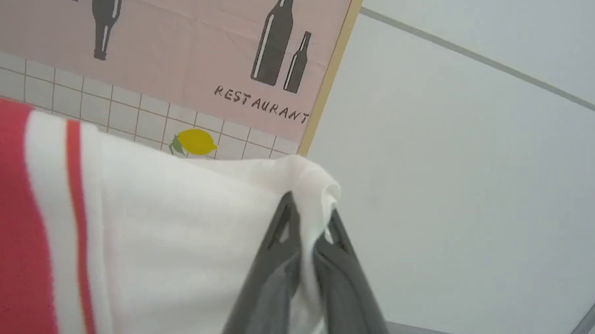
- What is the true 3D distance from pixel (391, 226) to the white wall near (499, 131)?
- Approximately 0.366 m.
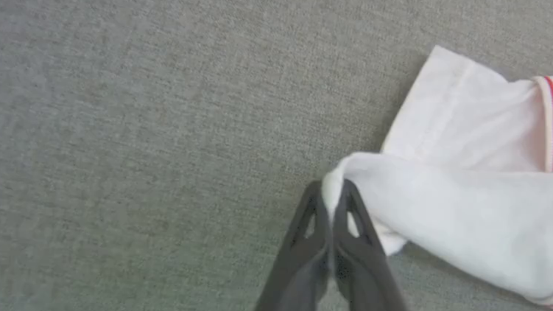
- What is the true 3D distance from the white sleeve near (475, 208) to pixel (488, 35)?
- Approximately 0.095 m.
